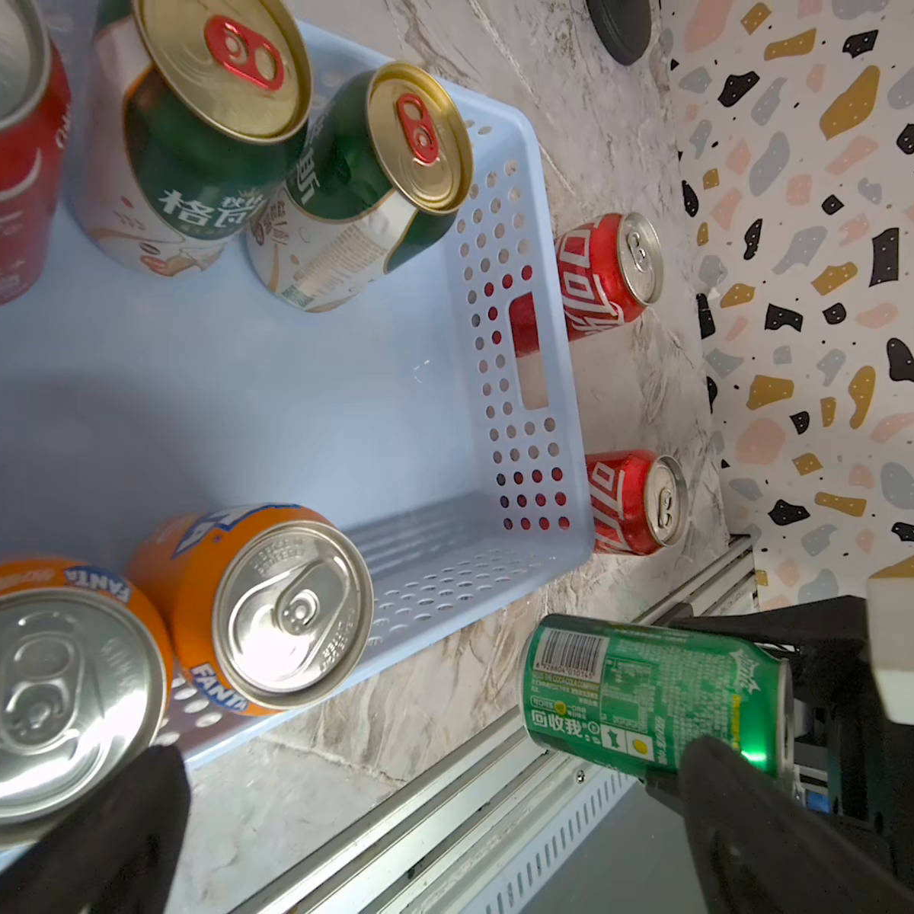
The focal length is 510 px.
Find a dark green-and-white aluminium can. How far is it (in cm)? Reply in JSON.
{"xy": [372, 195], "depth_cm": 19.3}
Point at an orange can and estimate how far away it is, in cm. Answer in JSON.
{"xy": [11, 693], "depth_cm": 11.6}
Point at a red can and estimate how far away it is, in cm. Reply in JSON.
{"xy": [636, 480], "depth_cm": 31.1}
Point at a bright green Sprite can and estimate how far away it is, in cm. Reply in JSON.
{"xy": [626, 690], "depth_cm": 22.0}
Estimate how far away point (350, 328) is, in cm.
30.7
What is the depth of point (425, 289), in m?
0.35
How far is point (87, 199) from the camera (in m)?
0.20
